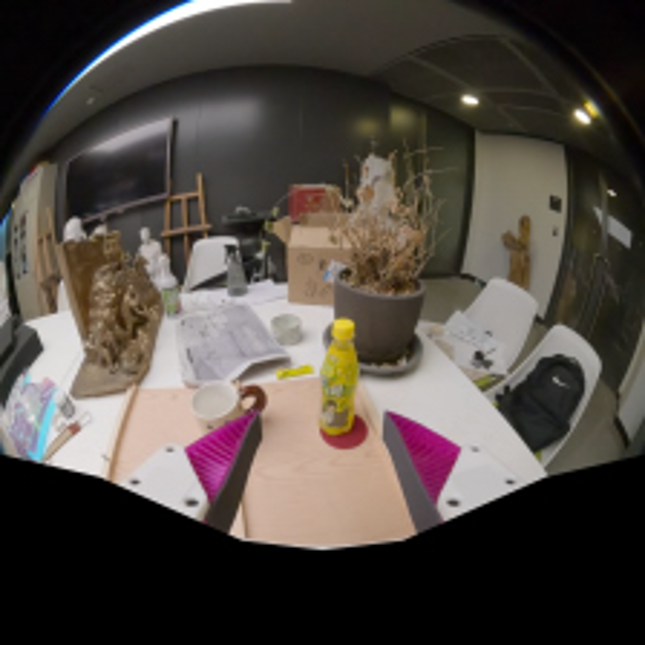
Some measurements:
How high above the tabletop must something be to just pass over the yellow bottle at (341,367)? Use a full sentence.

Measured up from the tabletop, the highest point of the yellow bottle at (341,367) is at 23 centimeters.

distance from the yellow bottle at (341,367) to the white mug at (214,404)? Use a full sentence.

The vector from the yellow bottle at (341,367) to the white mug at (214,404) has a length of 24 centimeters.

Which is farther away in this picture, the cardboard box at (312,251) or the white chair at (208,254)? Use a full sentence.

Between the white chair at (208,254) and the cardboard box at (312,251), the one that lies farther from the camera is the white chair.

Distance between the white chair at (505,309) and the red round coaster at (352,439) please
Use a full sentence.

The direct distance between the white chair at (505,309) and the red round coaster at (352,439) works out to 122 centimeters.

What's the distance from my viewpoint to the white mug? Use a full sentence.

From where the picture was taken, the white mug is about 41 centimeters away.

